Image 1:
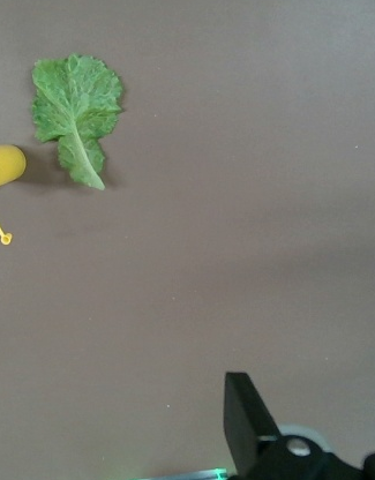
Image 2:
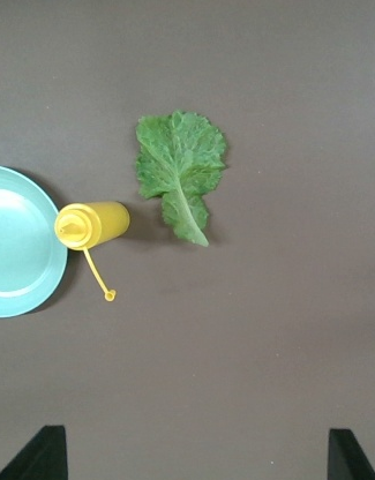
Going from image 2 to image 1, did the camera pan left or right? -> Right
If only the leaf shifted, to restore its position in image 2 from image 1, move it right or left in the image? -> Right
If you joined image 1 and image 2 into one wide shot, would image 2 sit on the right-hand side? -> No
